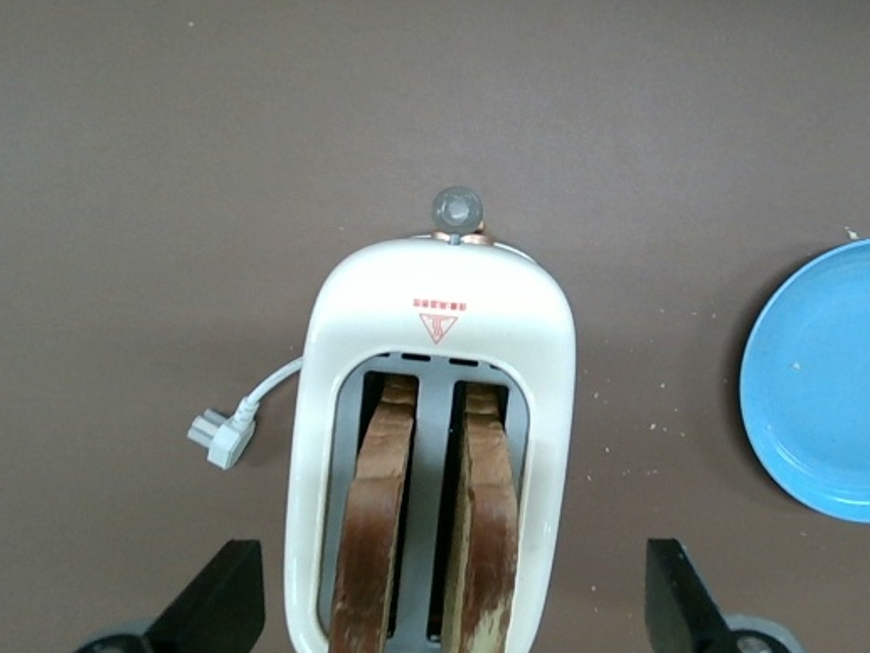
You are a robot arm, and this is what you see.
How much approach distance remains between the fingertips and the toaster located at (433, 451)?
13.6 cm
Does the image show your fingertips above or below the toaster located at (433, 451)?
below
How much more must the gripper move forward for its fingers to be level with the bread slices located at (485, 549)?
4.9 cm
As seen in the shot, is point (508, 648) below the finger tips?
yes
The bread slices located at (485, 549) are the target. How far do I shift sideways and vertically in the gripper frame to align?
0.6 cm to the right; 2.2 cm down
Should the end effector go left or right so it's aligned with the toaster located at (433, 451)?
left
